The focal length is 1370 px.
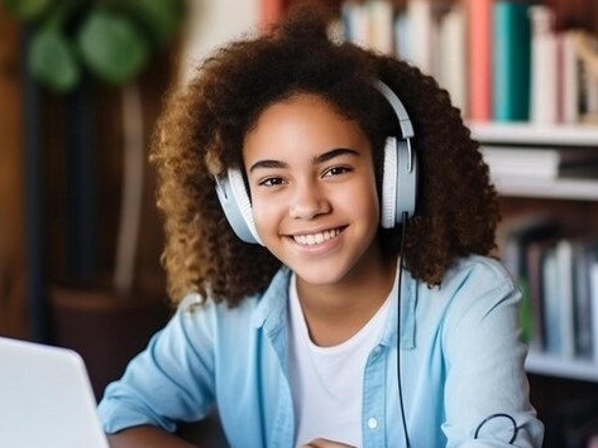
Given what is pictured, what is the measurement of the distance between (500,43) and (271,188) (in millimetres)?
1432

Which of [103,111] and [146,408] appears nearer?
[146,408]

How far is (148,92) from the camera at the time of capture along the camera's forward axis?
144 inches

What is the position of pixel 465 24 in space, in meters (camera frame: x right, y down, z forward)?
(0.35, -0.42, 2.88)

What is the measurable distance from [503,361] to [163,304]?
206 centimetres

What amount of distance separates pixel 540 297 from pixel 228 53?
147 cm

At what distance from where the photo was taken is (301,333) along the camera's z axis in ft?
5.38

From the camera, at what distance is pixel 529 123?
284 centimetres

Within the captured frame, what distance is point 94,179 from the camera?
3.74 m

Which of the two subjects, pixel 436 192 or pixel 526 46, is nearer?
pixel 436 192

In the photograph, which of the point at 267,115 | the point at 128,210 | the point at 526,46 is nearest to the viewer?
the point at 267,115

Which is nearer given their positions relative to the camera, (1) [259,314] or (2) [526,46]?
(1) [259,314]

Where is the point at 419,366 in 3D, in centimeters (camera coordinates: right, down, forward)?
(13, 16, 153)

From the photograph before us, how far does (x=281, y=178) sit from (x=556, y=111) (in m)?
1.43

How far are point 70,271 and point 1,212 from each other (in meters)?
0.27

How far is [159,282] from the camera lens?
3630mm

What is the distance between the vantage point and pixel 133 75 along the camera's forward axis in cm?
337

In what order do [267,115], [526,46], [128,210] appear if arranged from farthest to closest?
[128,210], [526,46], [267,115]

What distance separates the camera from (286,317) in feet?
5.38

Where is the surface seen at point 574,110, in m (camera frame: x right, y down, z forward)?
(0.56, -0.23, 2.78)

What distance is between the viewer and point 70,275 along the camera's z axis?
149 inches

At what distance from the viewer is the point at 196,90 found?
61.4 inches

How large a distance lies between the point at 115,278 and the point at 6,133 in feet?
1.56
